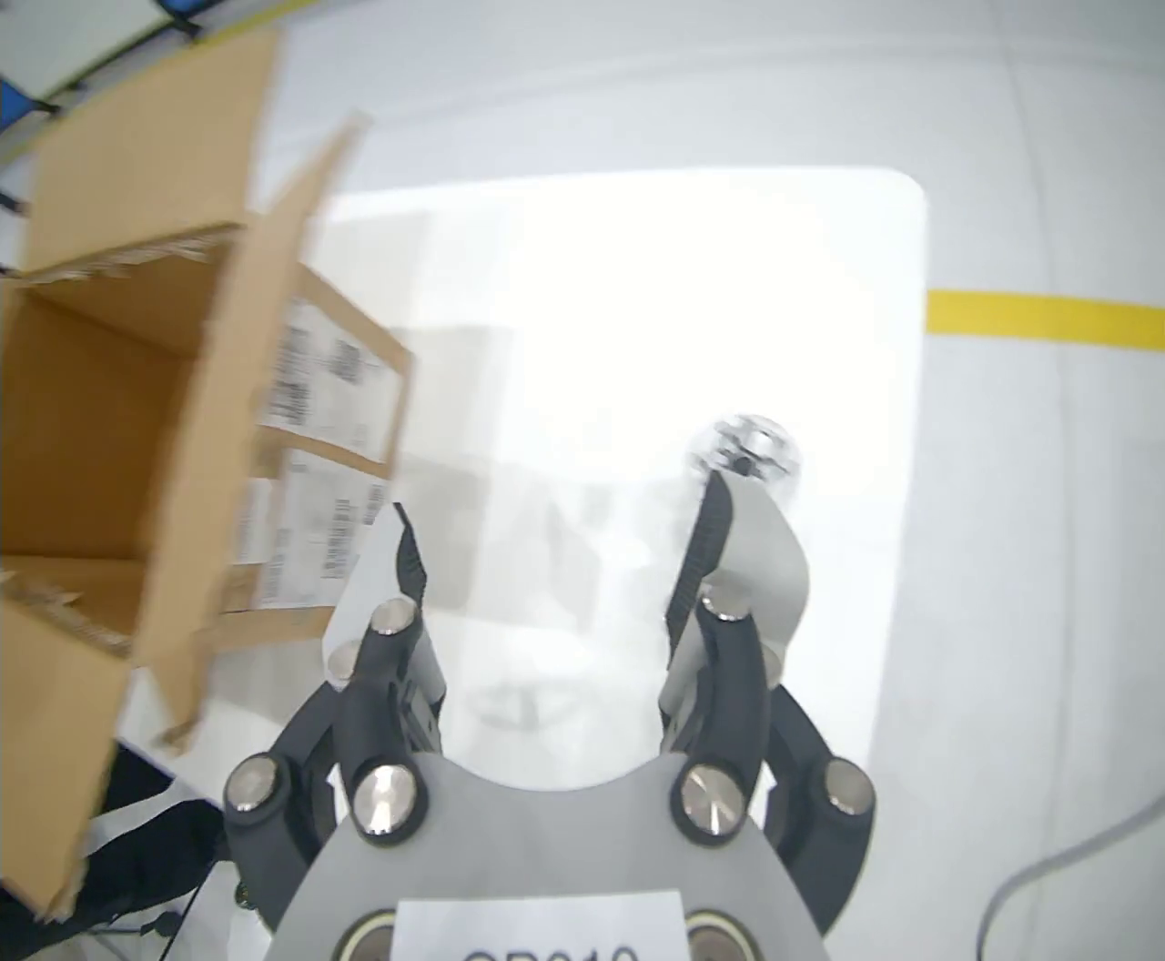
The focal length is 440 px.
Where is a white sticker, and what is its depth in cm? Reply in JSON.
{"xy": [604, 925], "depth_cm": 4.6}
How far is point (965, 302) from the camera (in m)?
0.77
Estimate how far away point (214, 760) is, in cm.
36.0
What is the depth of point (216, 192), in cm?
23.9
